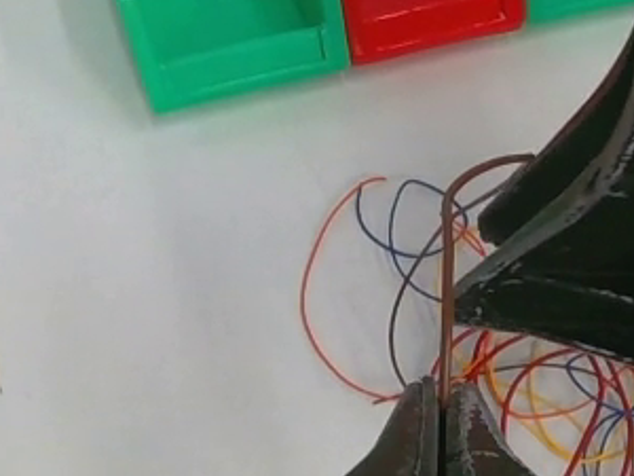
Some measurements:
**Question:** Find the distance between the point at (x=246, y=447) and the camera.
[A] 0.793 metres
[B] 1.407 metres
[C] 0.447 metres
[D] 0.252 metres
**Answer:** C

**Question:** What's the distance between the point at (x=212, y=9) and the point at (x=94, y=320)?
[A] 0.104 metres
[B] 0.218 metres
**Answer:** B

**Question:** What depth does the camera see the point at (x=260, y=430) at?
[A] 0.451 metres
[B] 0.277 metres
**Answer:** A

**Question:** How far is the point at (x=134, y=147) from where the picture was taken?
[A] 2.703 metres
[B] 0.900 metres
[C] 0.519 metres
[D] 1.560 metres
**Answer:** C

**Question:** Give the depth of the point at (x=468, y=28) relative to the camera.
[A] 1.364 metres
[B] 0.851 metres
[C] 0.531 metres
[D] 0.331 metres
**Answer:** C

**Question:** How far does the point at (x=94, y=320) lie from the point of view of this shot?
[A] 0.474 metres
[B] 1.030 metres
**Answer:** A

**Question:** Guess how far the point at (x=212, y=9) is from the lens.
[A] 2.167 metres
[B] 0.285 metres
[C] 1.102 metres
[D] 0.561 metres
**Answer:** D

